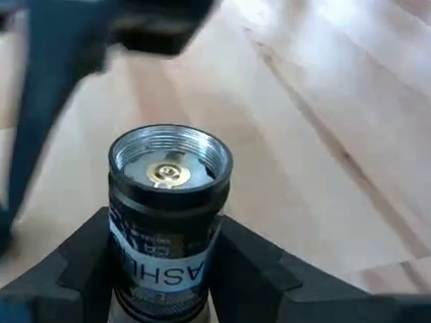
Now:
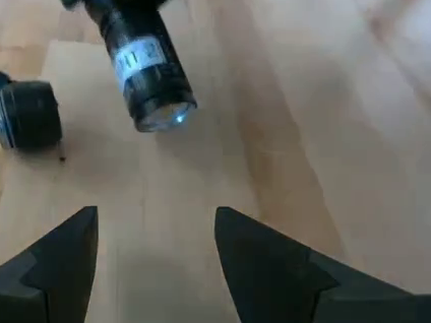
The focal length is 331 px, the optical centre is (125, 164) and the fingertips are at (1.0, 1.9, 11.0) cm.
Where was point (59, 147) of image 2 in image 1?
[13, 246]
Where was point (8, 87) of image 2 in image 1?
out of view
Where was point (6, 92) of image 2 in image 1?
out of view
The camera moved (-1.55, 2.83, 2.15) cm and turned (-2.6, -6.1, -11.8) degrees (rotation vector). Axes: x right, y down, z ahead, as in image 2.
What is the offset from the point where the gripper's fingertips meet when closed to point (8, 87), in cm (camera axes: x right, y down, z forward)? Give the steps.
Same point in image 1: out of view, so can't triangulate
Depth by eye ≈ 13.6 cm
Right of the camera = (x - centre x) · depth / focal length = (8 - 125) · 13.6 / 331 = -4.8 cm
Down from the camera = (y - centre y) · depth / focal length = (87 - 164) · 13.6 / 331 = -3.2 cm
From the fingertips = (right, down, depth) - fingertips = (-4.8, -3.2, 13.6) - (1.0, 1.9, 11.0) = (-5.8, -5.1, 2.6) cm
Between the fingers? no
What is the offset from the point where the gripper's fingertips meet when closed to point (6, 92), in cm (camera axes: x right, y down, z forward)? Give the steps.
Same point in image 1: out of view, so can't triangulate
Depth by eye ≈ 13.3 cm
Right of the camera = (x - centre x) · depth / focal length = (6 - 125) · 13.3 / 331 = -4.8 cm
Down from the camera = (y - centre y) · depth / focal length = (92 - 164) · 13.3 / 331 = -2.9 cm
From the fingertips = (right, down, depth) - fingertips = (-4.8, -2.9, 13.3) - (1.0, 1.9, 11.0) = (-5.8, -4.8, 2.3) cm
Between the fingers? no
